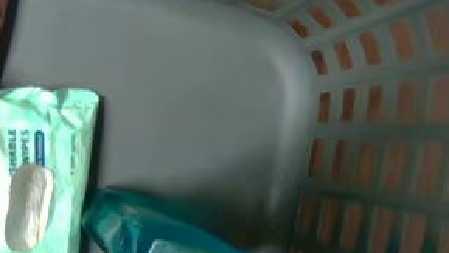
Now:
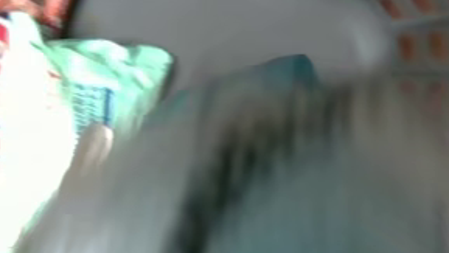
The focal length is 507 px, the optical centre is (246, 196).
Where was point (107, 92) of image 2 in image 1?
[39, 134]
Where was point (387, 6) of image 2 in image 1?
[297, 28]
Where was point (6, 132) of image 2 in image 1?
out of view
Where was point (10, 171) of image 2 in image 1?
out of view
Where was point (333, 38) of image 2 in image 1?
[252, 62]
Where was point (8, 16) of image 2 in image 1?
out of view
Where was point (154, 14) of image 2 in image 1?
[78, 59]
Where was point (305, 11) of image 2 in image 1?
[222, 41]
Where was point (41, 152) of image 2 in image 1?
out of view
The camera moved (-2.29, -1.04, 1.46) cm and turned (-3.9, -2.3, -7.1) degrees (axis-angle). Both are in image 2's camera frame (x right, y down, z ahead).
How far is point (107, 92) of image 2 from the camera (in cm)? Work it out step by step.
Match in image 1: (39, 134)
Lens distortion: small
Corrected for the turn = (39, 134) rotated by (3.9, 2.3, 7.1) degrees = (71, 76)
Shift in x = 71 - 107 = -36 px
Pixels from centre = 71 - 246 = -175 px
Depth = (focal length · move right - pixels from centre · move ahead) / shift = (507 · (-2.29) - (-175) · 1.46) / (-36) = (-1161.03 - (-255.5)) / (-36) = -905.53 / (-36) = 25.2 cm
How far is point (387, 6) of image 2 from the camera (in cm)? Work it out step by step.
Match in image 1: (297, 28)
Lens distortion: small
Corrected for the turn = (297, 28) rotated by (3.9, 2.3, 7.1) degrees = (342, -3)
Shift in x = 342 - 387 = -45 px
Pixels from centre = 342 - 246 = 96 px
Depth = (focal length · move right - pixels from centre · move ahead) / shift = (507 · (-2.29) - 96 · 1.46) / (-45) = (-1161.03 - 140.16) / (-45) = -1301.19 / (-45) = 28.9 cm
